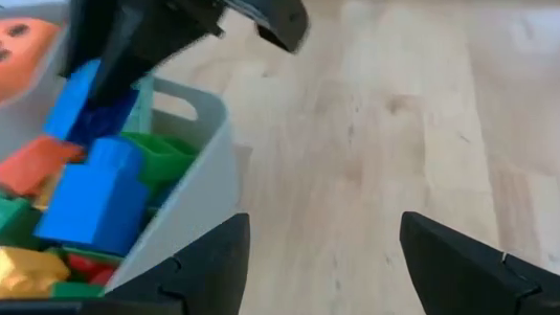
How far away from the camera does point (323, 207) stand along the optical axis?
253 millimetres

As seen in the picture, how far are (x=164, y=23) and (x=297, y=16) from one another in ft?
0.224

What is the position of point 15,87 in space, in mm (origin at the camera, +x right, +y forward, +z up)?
(-197, 257, 52)

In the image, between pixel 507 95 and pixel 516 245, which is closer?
pixel 516 245

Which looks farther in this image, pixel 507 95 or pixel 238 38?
pixel 238 38

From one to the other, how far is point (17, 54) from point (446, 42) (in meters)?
0.388

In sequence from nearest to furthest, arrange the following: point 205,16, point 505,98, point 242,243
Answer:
point 242,243, point 205,16, point 505,98

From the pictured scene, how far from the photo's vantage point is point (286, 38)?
0.157 metres

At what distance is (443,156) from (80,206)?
0.252 m

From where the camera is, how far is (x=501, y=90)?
305 mm

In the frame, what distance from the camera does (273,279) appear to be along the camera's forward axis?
22.4 cm

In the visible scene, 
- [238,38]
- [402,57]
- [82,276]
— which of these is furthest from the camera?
[238,38]

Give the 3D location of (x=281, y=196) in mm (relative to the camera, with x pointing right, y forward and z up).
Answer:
(1, 262, -30)

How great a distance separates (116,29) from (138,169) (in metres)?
0.073

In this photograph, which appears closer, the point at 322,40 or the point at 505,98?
the point at 505,98

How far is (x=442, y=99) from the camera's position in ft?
1.001

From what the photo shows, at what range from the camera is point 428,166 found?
0.264 m

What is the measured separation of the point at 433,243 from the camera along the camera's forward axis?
0.083m

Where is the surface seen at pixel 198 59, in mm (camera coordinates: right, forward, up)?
(-90, 378, 108)

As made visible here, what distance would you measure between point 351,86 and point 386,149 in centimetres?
8.1

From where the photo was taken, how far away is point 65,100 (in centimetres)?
19.5

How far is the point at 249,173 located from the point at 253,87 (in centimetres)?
10.3

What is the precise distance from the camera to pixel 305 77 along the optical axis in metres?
0.342
